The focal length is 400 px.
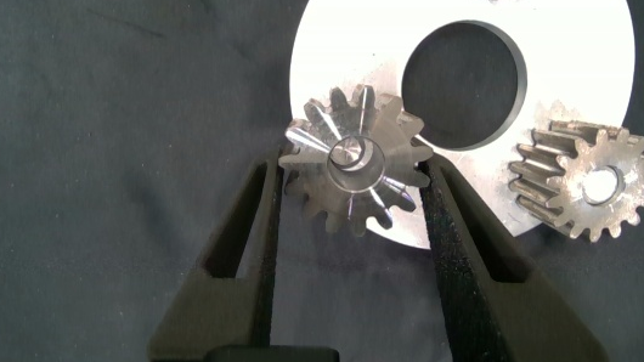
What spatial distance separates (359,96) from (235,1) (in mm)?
78

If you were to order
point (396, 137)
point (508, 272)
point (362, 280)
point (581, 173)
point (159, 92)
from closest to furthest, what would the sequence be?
point (508, 272) → point (396, 137) → point (581, 173) → point (159, 92) → point (362, 280)

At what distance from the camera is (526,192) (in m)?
0.156

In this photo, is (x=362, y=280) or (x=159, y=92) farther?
(x=362, y=280)

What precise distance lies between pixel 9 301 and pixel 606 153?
0.833 ft

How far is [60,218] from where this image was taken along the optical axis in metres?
0.169

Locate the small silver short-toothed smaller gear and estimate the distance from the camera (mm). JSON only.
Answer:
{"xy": [354, 174], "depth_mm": 112}

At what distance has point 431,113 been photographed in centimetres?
16.7

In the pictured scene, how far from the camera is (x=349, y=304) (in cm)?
18.7

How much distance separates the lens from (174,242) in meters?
0.175

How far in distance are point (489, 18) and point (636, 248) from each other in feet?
0.440

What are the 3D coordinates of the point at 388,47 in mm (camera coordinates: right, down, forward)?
(26, -52, 154)

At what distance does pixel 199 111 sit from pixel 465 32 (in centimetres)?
11.4

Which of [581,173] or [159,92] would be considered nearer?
[581,173]

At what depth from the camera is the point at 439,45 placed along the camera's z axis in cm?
16.1

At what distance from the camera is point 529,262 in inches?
3.21

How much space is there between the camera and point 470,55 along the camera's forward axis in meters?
0.163

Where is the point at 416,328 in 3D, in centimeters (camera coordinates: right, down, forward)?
(4.6, 7.1, 19.2)
